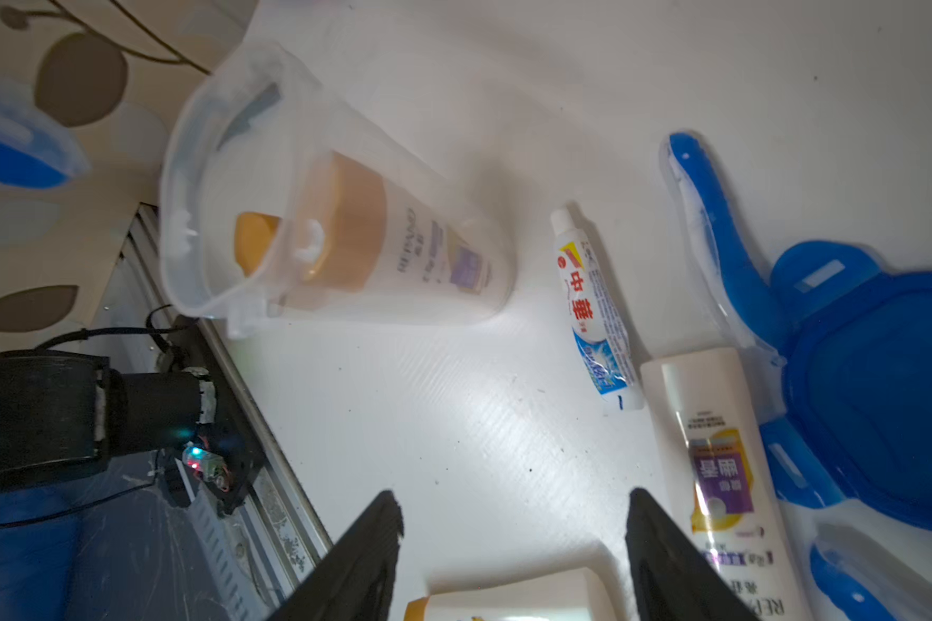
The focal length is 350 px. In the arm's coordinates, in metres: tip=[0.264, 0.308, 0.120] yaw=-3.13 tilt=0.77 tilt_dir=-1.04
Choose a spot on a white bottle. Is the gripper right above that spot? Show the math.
White bottle: at (563, 602)
Spot straight below the gripper: (594, 448)
Error right in the image: about -0.015 m
Error up in the image: about -0.067 m
Image right, in the arm's axes = (cos(yaw), sin(yaw)) = (cos(-3.13), sin(-3.13)) = (-1.000, -0.012)
Image up, in the arm's axes = (-sin(yaw), cos(yaw)) = (0.012, -1.000)
Move = error right * image right + error up * image up = -0.015 * (-1.000, -0.012) + (-0.067) * (0.012, -1.000) = (0.014, 0.067) m
Target = tip + move = (0.264, 0.308) + (0.014, 0.067) = (0.278, 0.375) m
Distance to move = sqrt(0.014^2 + 0.067^2) = 0.068 m
Lined up (within 0.02 m)? 0.068 >= 0.02, so no
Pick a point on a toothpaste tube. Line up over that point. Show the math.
Toothpaste tube: at (598, 328)
Spot straight below the gripper: (594, 448)
Error right in the image: about 0.008 m
Error up in the image: about 0.057 m
Image right, in the arm's axes = (cos(yaw), sin(yaw)) = (cos(-3.13), sin(-3.13)) = (-1.000, -0.012)
Image up, in the arm's axes = (-sin(yaw), cos(yaw)) = (0.012, -1.000)
Move = error right * image right + error up * image up = 0.008 * (-1.000, -0.012) + 0.057 * (0.012, -1.000) = (-0.007, -0.057) m
Target = tip + move = (0.264, 0.308) + (-0.007, -0.057) = (0.257, 0.251) m
Distance to move = sqrt((-0.007)^2 + (-0.057)^2) = 0.057 m
Lined up to begin with (within 0.02 m)? 0.057 >= 0.02, so no
